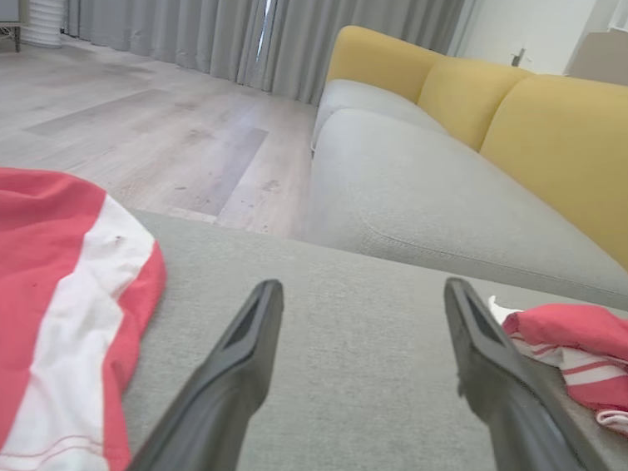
distance camera to the spot at (415, 135) ... 48 in
depth of the spot at (300, 165) ... 75 in
the spot at (210, 39) camera distance ... 134 in
line length the spot at (452, 295) to the spot at (486, 205) ... 26 in
the spot at (87, 325) depth estimate ... 8 in
